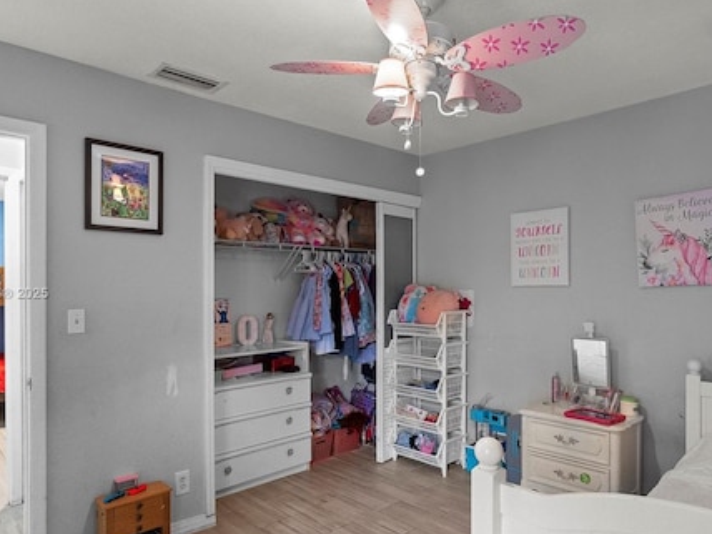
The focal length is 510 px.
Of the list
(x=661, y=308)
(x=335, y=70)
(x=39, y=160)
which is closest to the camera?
(x=335, y=70)

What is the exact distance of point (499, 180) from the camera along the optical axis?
12.2 feet

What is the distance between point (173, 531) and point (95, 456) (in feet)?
2.06

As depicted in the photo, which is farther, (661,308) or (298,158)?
(298,158)

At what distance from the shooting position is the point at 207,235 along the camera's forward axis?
2.97 metres

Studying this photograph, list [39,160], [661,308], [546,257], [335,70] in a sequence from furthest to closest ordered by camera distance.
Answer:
[546,257] > [661,308] > [39,160] > [335,70]

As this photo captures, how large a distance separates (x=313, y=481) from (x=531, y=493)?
2576mm

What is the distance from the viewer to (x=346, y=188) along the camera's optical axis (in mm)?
3705

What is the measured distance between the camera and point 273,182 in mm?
3284

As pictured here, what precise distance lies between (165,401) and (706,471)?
257cm

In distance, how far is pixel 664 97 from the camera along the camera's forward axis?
9.55ft

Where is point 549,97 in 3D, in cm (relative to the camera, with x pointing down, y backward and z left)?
(-95, -292, -110)

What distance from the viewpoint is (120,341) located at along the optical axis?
2.62 metres

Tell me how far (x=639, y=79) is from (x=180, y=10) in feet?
7.31

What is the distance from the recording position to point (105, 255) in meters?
2.60

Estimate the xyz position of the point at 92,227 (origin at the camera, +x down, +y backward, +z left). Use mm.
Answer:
(-189, -2551, 1287)

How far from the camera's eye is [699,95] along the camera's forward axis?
2778mm

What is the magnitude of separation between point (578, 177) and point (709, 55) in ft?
3.28

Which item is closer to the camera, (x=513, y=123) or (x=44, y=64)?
(x=44, y=64)

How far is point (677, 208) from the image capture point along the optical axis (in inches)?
111

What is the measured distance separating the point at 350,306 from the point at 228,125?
1.71 meters

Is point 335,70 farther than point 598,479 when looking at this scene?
No

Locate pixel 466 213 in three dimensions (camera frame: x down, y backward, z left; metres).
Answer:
(-0.40, -3.93, -0.85)
